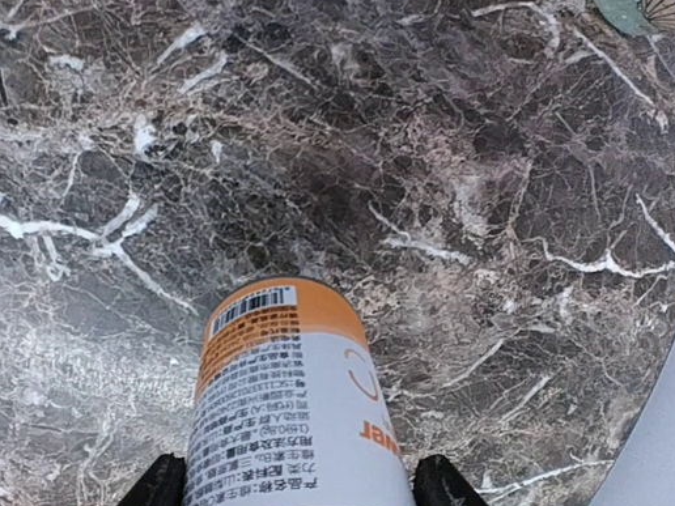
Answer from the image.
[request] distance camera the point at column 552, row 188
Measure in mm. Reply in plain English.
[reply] From the viewpoint of this photo, the point at column 552, row 188 is 220 mm away.
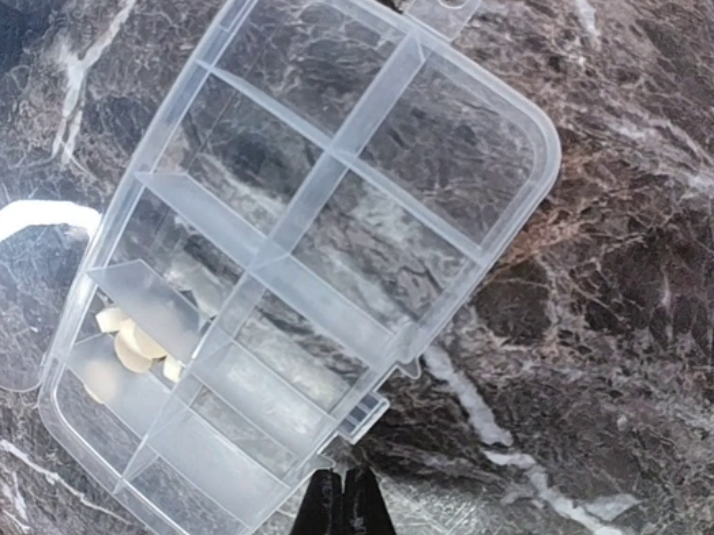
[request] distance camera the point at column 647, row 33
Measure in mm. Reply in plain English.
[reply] From the viewpoint of this photo, the point at column 647, row 33 is 75 mm away.
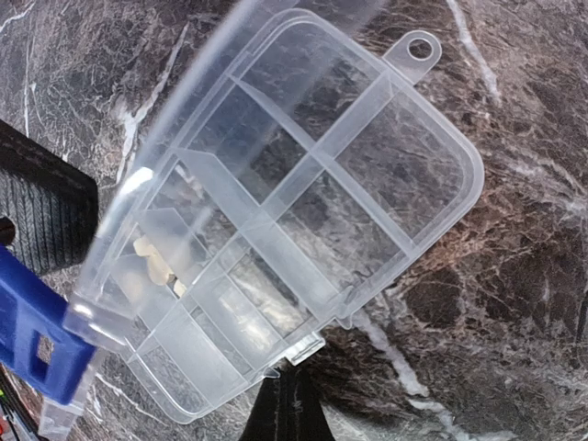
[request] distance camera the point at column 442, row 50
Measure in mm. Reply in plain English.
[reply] From the viewpoint of this photo, the point at column 442, row 50 is 70 mm away.
